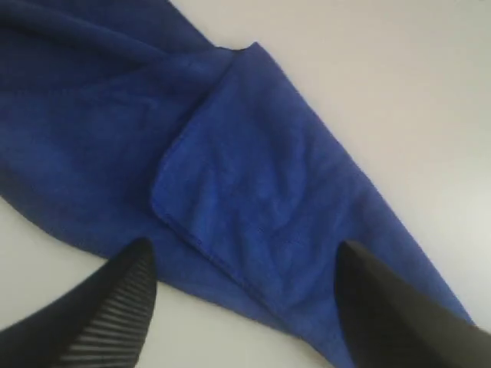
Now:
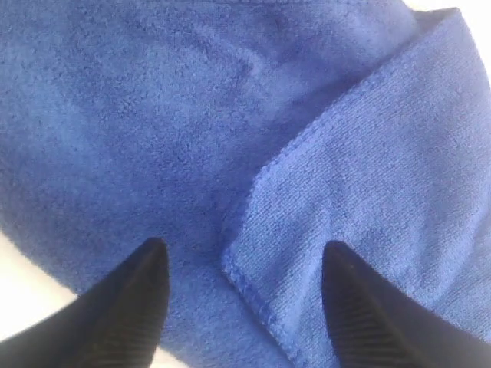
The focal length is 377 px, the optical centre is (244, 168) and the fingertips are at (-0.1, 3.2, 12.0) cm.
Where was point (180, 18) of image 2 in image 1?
[105, 92]
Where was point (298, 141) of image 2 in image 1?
[183, 137]
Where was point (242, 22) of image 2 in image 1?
[139, 84]
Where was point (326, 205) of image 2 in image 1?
[211, 168]
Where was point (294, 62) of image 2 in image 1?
[172, 96]
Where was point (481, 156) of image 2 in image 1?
[290, 115]
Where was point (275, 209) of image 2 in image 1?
[181, 177]
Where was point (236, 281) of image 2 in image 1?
[168, 223]
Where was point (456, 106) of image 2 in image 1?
[265, 93]
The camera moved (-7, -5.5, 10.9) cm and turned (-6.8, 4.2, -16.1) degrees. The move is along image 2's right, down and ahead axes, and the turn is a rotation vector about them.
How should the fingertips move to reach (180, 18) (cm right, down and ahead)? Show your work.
Same point in image 1: (105, 92)
Lens distortion: small
With the camera's turn undone = (105, 92) rotated by (6.8, -4.2, 16.1) degrees = (102, -1)
Shift in x = 102 - 180 = -78 px
Pixels from centre = 102 - 244 = -142 px
Depth = (focal length · move right - pixels from centre · move ahead) / shift = (377 · (-7) - (-142) · 10.9) / (-78) = (-2639 - (-1547.8)) / (-78) = -1091.2 / (-78) = 14.0 cm
Right of the camera = (x - centre x) · depth / focal length = (180 - 244) · 14.0 / 377 = -2.4 cm
Down from the camera = (y - centre y) · depth / focal length = (18 - 168) · 14.0 / 377 = -5.6 cm
Offset = (right, down, depth) - fingertips = (-2.4, -5.6, 14.0) - (-0.1, 3.2, 12.0) = (-2.3, -8.8, 2.0) cm
Between the fingers? no
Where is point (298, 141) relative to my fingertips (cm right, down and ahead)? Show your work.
Same point in image 1: (183, 137)
Lens distortion: small
With the camera's turn undone = (183, 137) rotated by (6.8, -4.2, 16.1) degrees = (171, 71)
Shift in x = 171 - 298 = -127 px
Pixels from centre = 171 - 244 = -73 px
Depth = (focal length · move right - pixels from centre · move ahead) / shift = (377 · (-7) - (-73) · 10.9) / (-127) = (-2639 - (-795.7)) / (-127) = -1843.3 / (-127) = 14.5 cm
Right of the camera = (x - centre x) · depth / focal length = (298 - 244) · 14.5 / 377 = 2.1 cm
Down from the camera = (y - centre y) · depth / focal length = (141 - 168) · 14.5 / 377 = -1.0 cm
Offset = (right, down, depth) - fingertips = (2.1, -1.0, 14.5) - (-0.1, 3.2, 12.0) = (2.2, -4.2, 2.5) cm
Between the fingers? no
